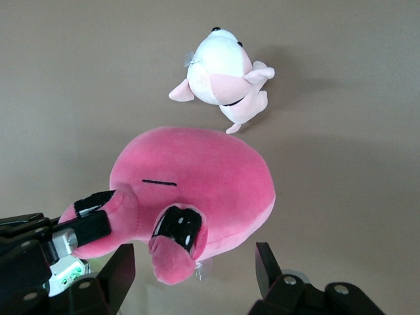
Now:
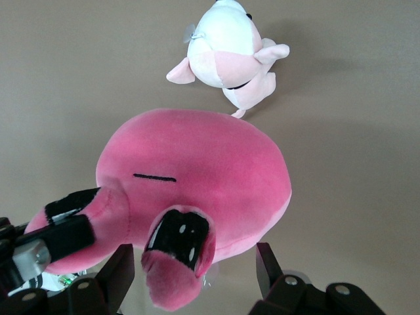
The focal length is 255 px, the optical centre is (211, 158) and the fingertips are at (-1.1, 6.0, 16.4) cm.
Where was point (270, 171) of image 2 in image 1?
[254, 179]
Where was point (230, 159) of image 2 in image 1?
[221, 168]
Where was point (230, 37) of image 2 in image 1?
[222, 62]
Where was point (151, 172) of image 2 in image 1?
[157, 178]
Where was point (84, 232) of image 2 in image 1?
[103, 225]
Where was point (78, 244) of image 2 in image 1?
[98, 234]
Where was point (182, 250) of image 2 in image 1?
[180, 235]
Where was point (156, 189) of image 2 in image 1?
[160, 191]
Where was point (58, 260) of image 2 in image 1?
[82, 245]
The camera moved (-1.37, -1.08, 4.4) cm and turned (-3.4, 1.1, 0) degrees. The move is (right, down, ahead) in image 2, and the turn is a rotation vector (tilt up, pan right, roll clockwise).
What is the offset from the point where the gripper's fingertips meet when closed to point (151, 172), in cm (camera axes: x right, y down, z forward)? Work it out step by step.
In image 1: (157, 178)
Lens distortion: small
Without the rotation = (157, 178) rotated by (3.4, -1.1, 0) degrees = (152, 163)
Shift in y = 163 - 172 = -9 px, too small to triangulate
Depth by eye ≈ 19.2 cm
Right of the camera = (x - centre x) * depth / focal length = (151 - 211) * 19.2 / 255 = -4.5 cm
Down from the camera = (y - centre y) * depth / focal length = (172 - 158) * 19.2 / 255 = 1.1 cm
Offset = (right, down, depth) - fingertips = (-4.5, 1.1, 19.2) - (-1.1, 6.0, 16.4) = (-3.4, -4.9, 2.8) cm
If I closed now, would that point be between the fingertips? no
